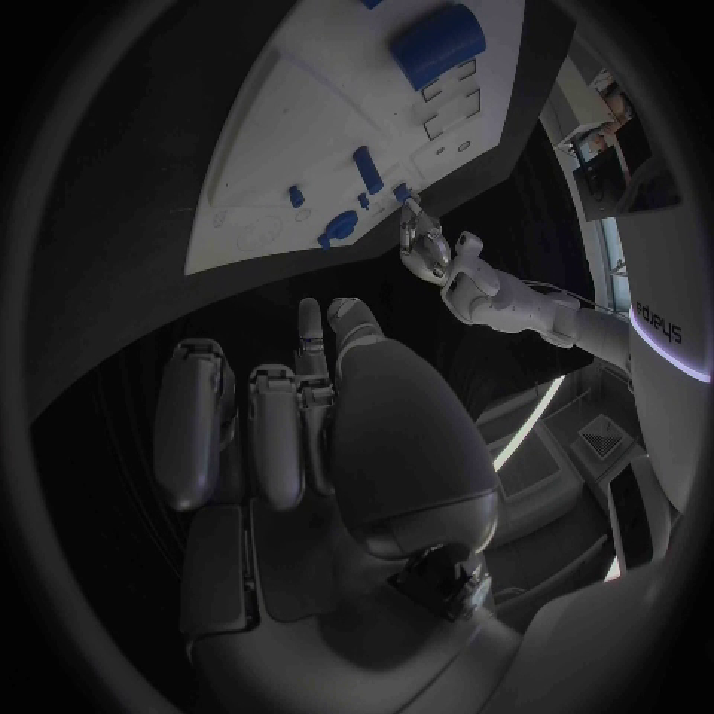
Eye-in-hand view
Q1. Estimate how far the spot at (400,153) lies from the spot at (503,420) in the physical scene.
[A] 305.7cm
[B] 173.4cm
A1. [A] 305.7cm

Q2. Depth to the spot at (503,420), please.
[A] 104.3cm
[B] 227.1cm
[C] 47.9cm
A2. [B] 227.1cm

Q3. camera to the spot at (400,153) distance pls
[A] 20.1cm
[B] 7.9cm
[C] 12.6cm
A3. [A] 20.1cm

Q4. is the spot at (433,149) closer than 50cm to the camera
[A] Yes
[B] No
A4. [A] Yes

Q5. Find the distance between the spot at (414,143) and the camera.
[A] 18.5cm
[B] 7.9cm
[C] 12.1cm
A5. [A] 18.5cm

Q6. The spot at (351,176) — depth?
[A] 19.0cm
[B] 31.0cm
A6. [A] 19.0cm

